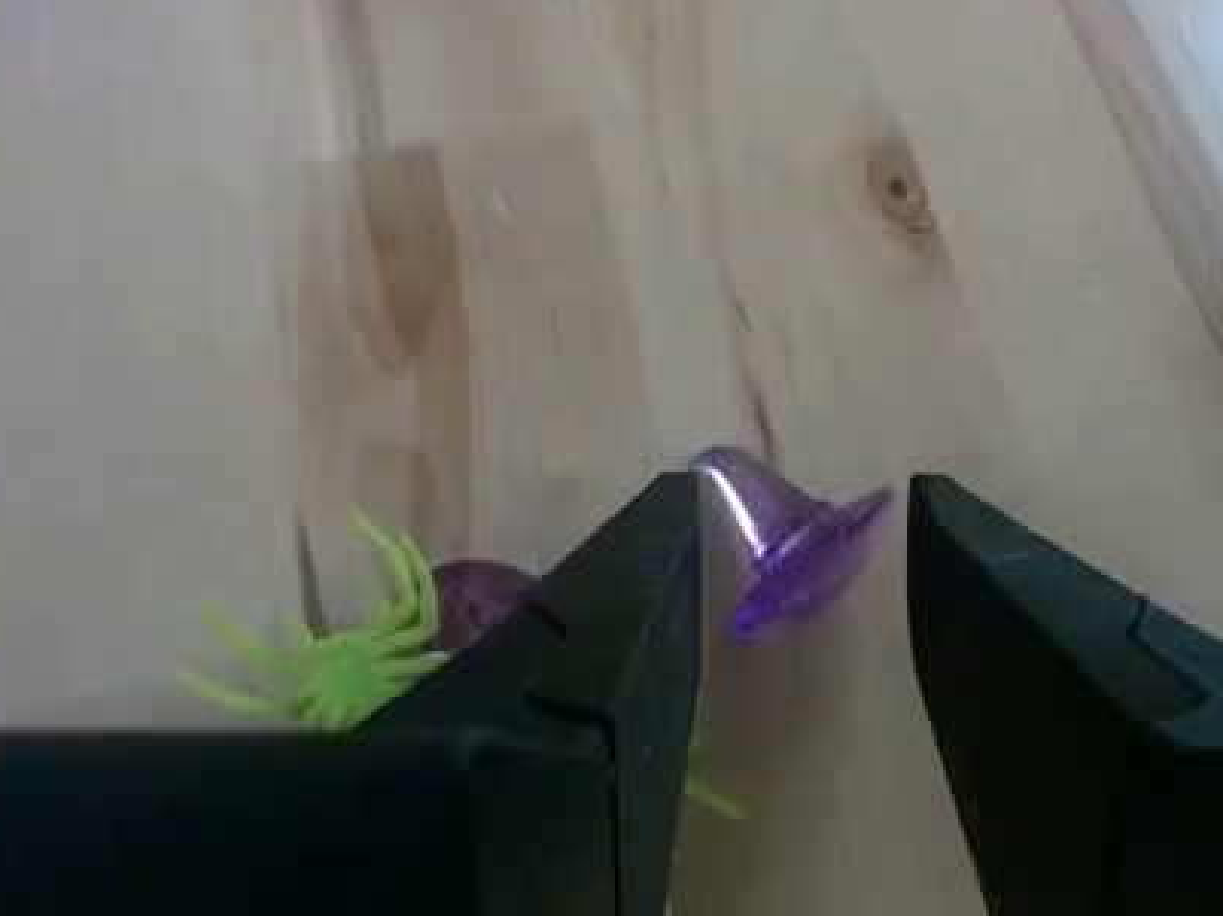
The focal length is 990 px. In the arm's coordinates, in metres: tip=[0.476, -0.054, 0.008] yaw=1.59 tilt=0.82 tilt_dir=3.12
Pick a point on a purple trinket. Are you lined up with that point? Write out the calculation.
Purple trinket: at (798, 552)
Spot straight below the gripper: (820, 549)
Error right in the image ~ -0.002 m
Error up in the image ~ 0.000 m
Image right, in the arm's axes = (cos(yaw), sin(yaw)) = (cos(1.59), sin(1.59)) = (-0.019, 1.000)
Image up, in the arm's axes = (-sin(yaw), cos(yaw)) = (-1.000, -0.019)
Move = error right * image right + error up * image up = -0.002 * (-0.019, 1.000) + 0.000 * (-1.000, -0.019) = (0.000, -0.002) m
Goal = tip + move = (0.476, -0.054) + (0.000, -0.002) = (0.476, -0.056) m
Length of the move = sqrt(0.000**2 + (-0.002)**2) = 0.002 m
Lined up (within 0.02 m)? 0.002 < 0.02, so yes
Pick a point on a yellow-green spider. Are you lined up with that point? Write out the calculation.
Yellow-green spider: at (342, 649)
Spot straight below the gripper: (820, 549)
Error right in the image ~ -0.052 m
Error up in the image ~ -0.012 m
Image right, in the arm's axes = (cos(yaw), sin(yaw)) = (cos(1.59), sin(1.59)) = (-0.019, 1.000)
Image up, in the arm's axes = (-sin(yaw), cos(yaw)) = (-1.000, -0.019)
Move = error right * image right + error up * image up = -0.052 * (-0.019, 1.000) + (-0.012) * (-1.000, -0.019) = (0.013, -0.052) m
Goal = tip + move = (0.476, -0.054) + (0.013, -0.052) = (0.489, -0.106) m
Length of the move = sqrt(0.013**2 + (-0.052)**2) = 0.054 m
Lined up (within 0.02 m)? 0.054 >= 0.02, so no
